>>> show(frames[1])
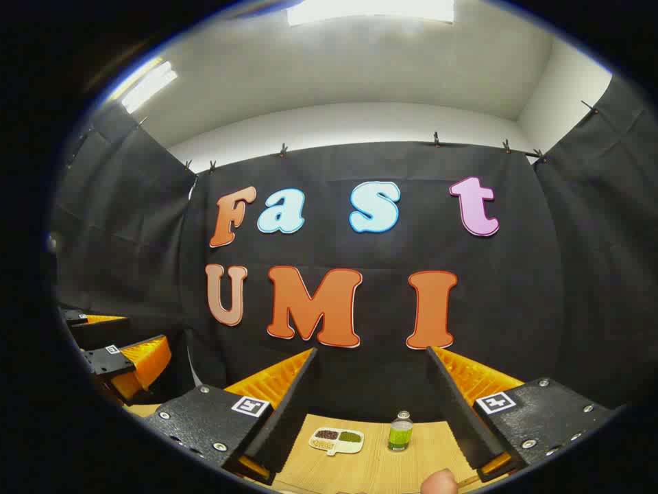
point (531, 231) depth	58 cm
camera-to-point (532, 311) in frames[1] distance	49 cm
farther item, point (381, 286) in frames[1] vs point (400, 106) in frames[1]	point (400, 106) in frames[1]
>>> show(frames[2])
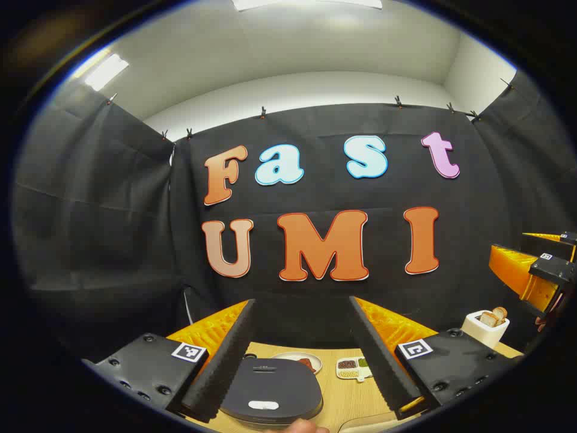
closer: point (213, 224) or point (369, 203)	point (369, 203)
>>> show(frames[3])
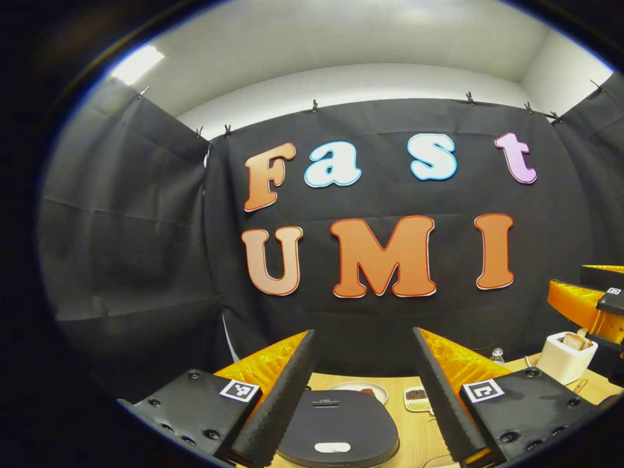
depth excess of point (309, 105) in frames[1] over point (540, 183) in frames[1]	150 cm
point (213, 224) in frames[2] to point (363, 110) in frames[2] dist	105 cm
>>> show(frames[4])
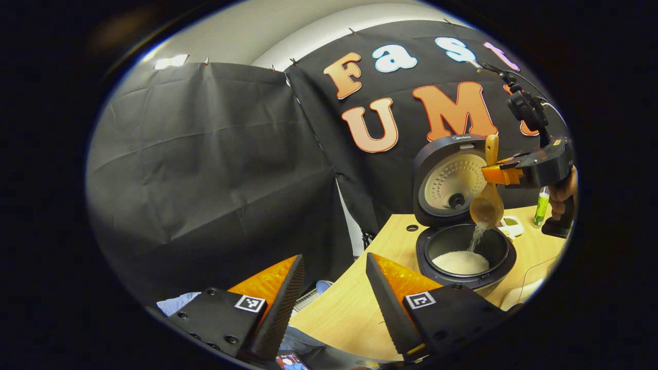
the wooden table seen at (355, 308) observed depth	33 cm
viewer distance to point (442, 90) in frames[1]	154 cm
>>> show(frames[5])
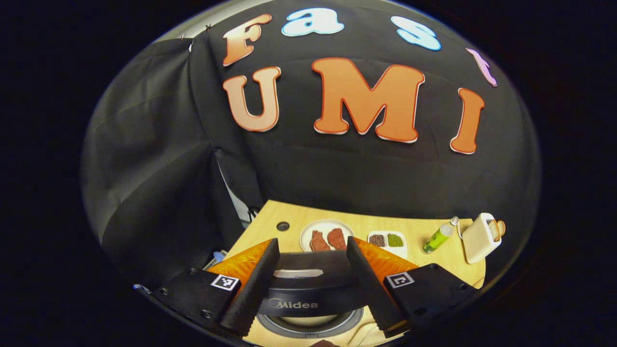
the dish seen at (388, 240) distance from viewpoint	49 cm
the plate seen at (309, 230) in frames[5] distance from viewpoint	59 cm
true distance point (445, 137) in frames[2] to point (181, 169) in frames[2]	155 cm
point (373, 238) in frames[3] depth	73 cm
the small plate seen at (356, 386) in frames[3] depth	58 cm
